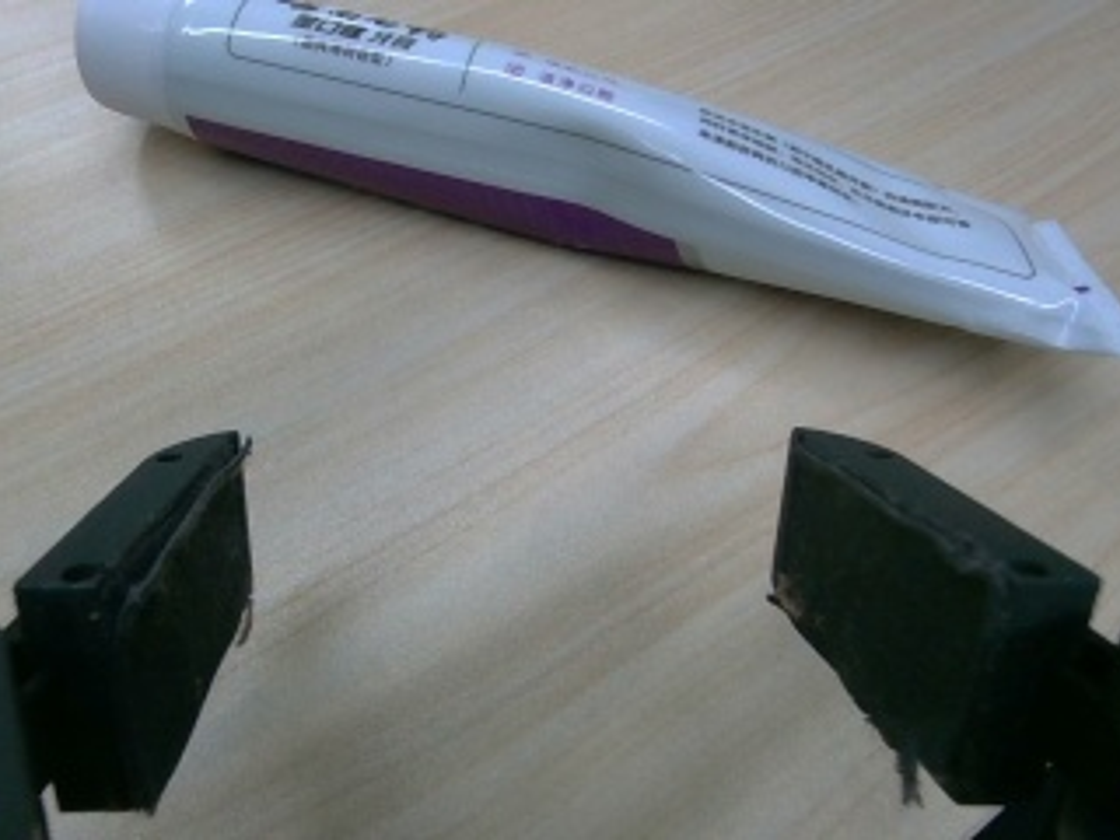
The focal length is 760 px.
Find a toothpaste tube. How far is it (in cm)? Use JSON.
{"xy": [446, 120], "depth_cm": 14.1}
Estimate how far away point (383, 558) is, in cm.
12.6
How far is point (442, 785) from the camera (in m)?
0.111
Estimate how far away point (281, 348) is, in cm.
14.4
